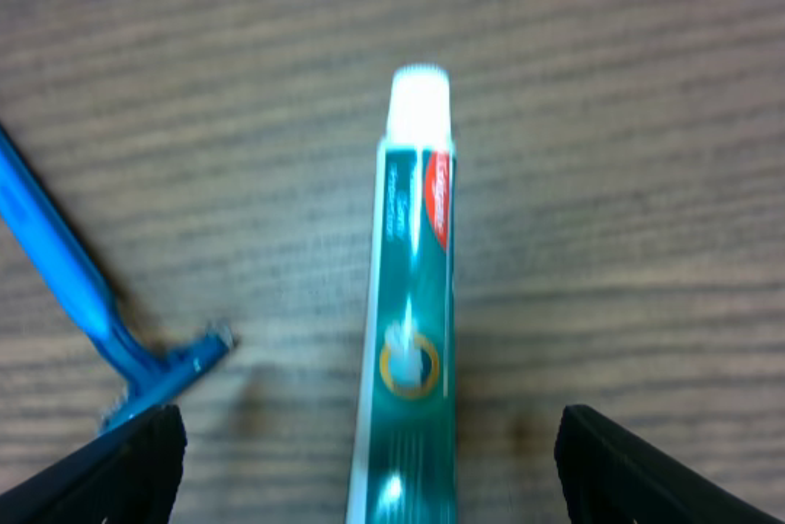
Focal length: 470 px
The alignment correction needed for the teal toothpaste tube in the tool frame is 0.008 metres right and 0.014 metres down.
